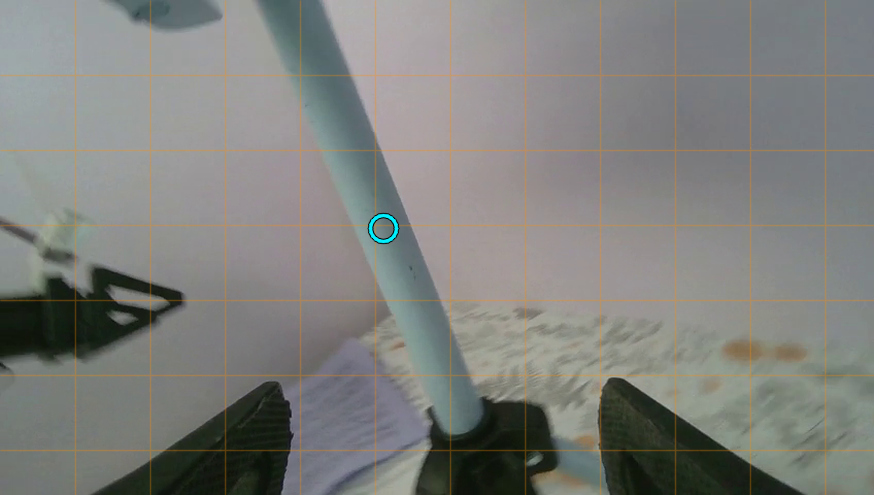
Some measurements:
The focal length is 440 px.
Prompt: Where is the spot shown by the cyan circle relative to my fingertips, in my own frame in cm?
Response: 2.3 cm left / 1.4 cm up / 6.6 cm forward

